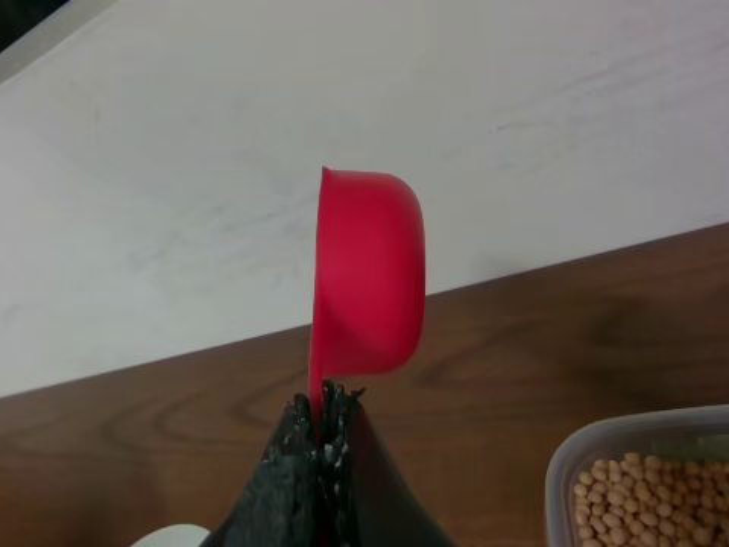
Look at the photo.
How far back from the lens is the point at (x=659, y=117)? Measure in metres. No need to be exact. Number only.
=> 0.39
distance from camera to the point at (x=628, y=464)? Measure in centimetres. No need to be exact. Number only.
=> 26
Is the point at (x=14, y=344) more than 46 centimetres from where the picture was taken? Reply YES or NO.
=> YES.
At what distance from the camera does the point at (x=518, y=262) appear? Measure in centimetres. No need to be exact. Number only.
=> 47
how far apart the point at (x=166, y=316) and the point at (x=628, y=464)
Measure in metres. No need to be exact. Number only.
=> 0.49
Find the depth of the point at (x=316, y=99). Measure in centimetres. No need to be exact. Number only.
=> 40
